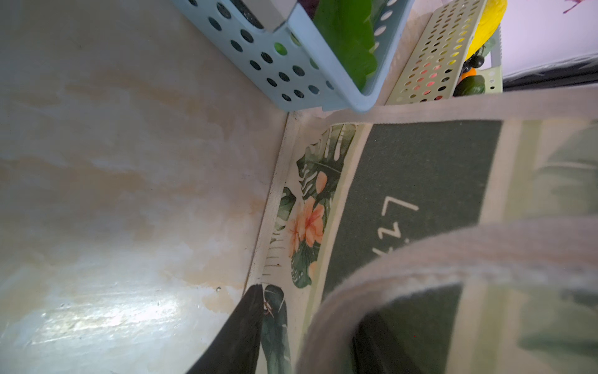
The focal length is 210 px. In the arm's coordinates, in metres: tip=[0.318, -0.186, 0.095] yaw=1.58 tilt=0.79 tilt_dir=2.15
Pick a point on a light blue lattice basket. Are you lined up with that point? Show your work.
Light blue lattice basket: at (304, 79)
Going straight down, the gripper lands at: (228, 243)
Error right in the picture: about 0.022 m
Error up in the picture: about 0.101 m
Picture right, in the arm's axes = (cos(yaw), sin(yaw)) = (cos(1.58), sin(1.58)) = (-0.009, 1.000)
Picture up, in the arm's axes = (-sin(yaw), cos(yaw)) = (-1.000, -0.009)
Move = error right * picture right + error up * picture up = 0.022 * (-0.009, 1.000) + 0.101 * (-1.000, -0.009) = (-0.101, 0.021) m
Target = tip + move = (0.318, -0.186) + (-0.101, 0.021) = (0.217, -0.165) m
Length of the move = sqrt((-0.101)^2 + 0.021^2) = 0.103 m
Lined up (within 0.02 m)? 0.103 >= 0.02, so no
